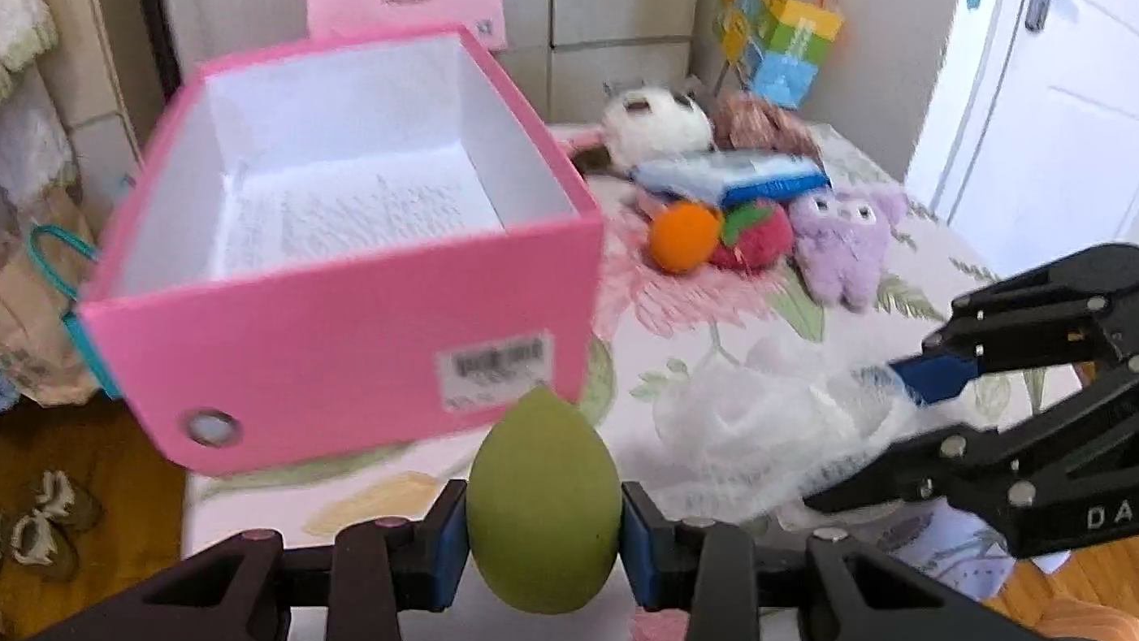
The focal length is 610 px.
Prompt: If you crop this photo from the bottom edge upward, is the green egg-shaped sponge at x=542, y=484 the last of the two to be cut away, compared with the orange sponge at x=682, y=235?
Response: No.

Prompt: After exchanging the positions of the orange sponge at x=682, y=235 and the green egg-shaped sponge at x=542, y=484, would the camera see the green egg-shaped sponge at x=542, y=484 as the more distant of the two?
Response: Yes.

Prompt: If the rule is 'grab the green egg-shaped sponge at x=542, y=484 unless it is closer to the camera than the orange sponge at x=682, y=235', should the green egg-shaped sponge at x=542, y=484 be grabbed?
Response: No.

